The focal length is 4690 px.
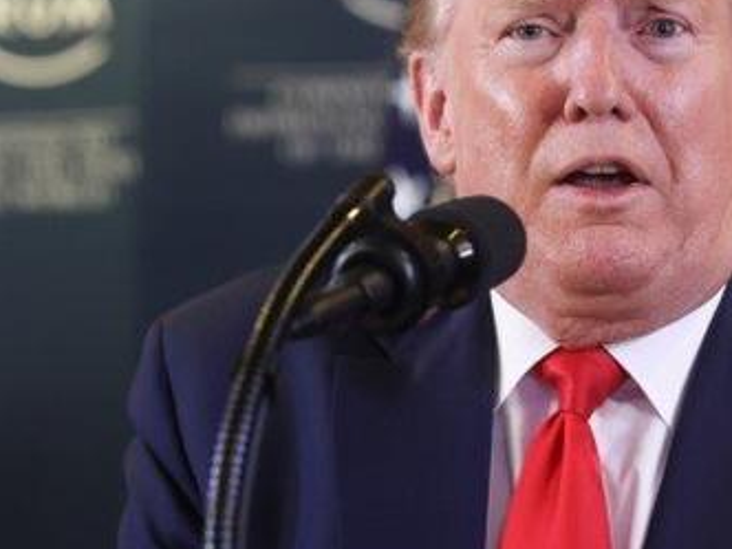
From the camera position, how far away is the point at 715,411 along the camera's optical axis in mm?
4413

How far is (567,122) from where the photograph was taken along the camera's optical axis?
4.31 meters

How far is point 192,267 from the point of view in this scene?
8060 millimetres

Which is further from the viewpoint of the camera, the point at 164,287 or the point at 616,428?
the point at 164,287

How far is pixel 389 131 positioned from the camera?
24.5 ft

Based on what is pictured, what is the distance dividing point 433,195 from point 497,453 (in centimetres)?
263

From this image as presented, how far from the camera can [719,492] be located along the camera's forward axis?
170 inches

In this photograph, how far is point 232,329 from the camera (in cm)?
469

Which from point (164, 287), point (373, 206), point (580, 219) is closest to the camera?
point (373, 206)

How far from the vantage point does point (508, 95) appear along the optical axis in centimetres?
440

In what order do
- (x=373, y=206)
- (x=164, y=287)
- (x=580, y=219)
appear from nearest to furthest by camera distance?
(x=373, y=206), (x=580, y=219), (x=164, y=287)

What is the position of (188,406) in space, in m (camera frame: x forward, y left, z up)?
(4.64, 0.18, -0.13)

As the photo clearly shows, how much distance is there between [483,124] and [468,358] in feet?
0.81

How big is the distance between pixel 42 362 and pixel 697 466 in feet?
15.1

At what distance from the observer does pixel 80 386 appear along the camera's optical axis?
28.9 ft

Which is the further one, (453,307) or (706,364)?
(706,364)

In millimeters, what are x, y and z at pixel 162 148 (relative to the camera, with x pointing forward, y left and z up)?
(8148, 353, 218)

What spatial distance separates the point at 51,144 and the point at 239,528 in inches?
239

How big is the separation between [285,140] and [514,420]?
3.61m

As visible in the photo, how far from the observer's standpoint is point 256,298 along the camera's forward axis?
4.76m

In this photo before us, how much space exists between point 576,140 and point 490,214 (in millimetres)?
1088

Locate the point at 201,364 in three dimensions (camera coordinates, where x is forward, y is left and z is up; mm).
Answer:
(4660, 163, -90)
